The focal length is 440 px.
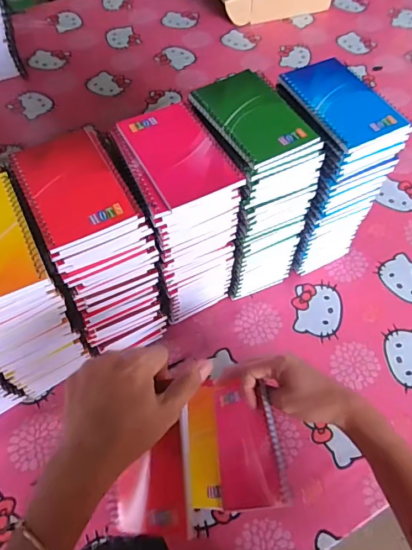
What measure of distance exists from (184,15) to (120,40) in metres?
0.18

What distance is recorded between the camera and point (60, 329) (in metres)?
0.48

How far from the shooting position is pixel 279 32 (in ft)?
3.31

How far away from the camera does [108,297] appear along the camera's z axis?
47.7cm

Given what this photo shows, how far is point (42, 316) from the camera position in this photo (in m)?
0.44

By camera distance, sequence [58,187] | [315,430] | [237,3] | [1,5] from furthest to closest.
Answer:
[237,3] > [1,5] > [315,430] > [58,187]

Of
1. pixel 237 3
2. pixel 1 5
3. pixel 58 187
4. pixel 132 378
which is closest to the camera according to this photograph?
pixel 132 378

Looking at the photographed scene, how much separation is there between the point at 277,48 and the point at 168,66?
0.831ft

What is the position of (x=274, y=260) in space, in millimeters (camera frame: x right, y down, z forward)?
(96, -22, 614)

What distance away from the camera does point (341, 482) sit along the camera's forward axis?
0.53 metres

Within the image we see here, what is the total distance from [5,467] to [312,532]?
0.36m

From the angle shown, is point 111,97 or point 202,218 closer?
point 202,218

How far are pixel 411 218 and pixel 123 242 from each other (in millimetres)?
530

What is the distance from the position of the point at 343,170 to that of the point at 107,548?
48.4 centimetres

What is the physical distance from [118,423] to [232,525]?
250 mm

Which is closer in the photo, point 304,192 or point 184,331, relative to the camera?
point 304,192

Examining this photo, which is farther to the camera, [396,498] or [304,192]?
[304,192]

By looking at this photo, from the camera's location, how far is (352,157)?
0.44 meters

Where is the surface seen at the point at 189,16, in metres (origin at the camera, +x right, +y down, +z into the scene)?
(-0.041, -0.624, 1.041)

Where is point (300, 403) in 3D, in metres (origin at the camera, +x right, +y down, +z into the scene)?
(0.098, 0.132, 0.461)

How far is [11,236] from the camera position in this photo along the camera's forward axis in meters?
0.37

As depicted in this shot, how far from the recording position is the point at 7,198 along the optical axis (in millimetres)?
396

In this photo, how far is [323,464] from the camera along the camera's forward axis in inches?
21.19
